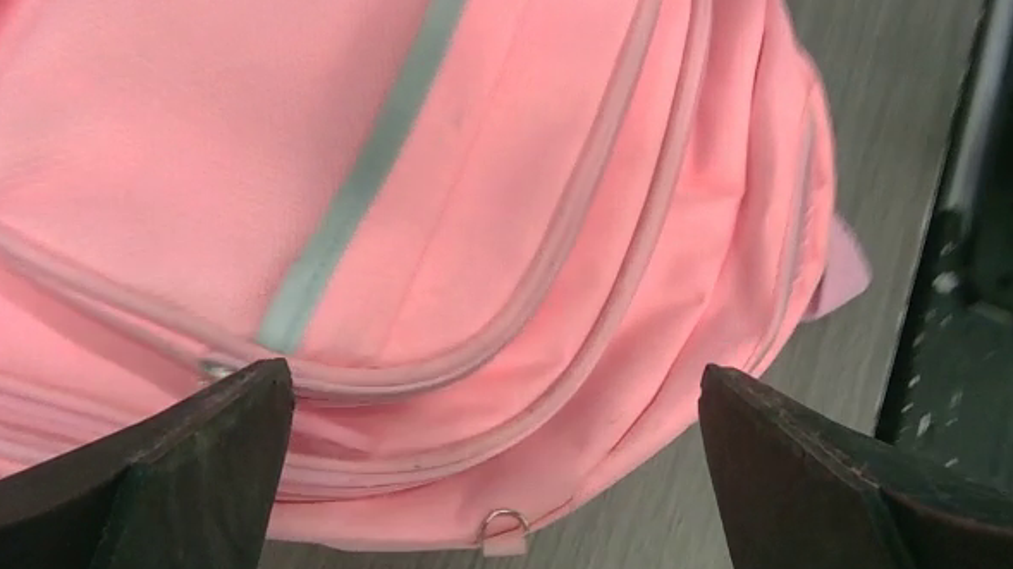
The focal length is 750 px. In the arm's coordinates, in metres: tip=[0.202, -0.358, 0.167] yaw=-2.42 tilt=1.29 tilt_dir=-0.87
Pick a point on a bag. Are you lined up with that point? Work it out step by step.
Bag: pixel (377, 126)
Spot straight below the gripper: (478, 442)
Gap right in the image ≈ -0.029 m
Gap up in the image ≈ 0.070 m
Image right, in the arm's axes = (cos(yaw), sin(yaw)) = (cos(-2.42), sin(-2.42)) = (-0.751, -0.661)
Image up, in the arm's axes = (-sin(yaw), cos(yaw)) = (0.661, -0.751)
Move = gap right · image right + gap up · image up = -0.029 · (-0.751, -0.661) + 0.070 · (0.661, -0.751) = (0.068, -0.033) m
Target = tip + move = (0.202, -0.358) + (0.068, -0.033) = (0.270, -0.391) m
Length of the move = √(0.068² + (-0.033)²) = 0.076 m
Lined up (within 0.02 m)? 0.076 ≥ 0.02, so no
